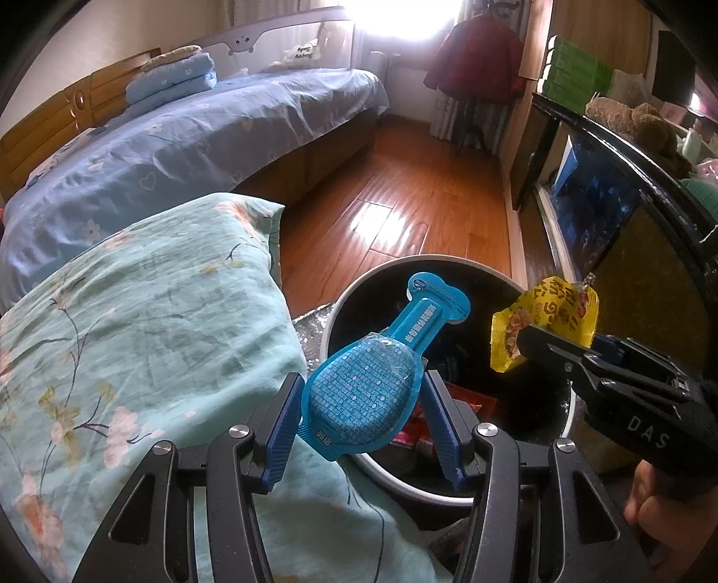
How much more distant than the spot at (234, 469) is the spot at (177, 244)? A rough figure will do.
14 cm
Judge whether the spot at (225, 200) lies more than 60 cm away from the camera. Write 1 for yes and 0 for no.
0
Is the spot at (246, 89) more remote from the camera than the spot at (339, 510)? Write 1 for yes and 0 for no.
1
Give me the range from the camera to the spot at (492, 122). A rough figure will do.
157 cm
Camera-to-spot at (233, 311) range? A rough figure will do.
16 cm
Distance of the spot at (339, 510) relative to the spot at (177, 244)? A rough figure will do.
23 cm
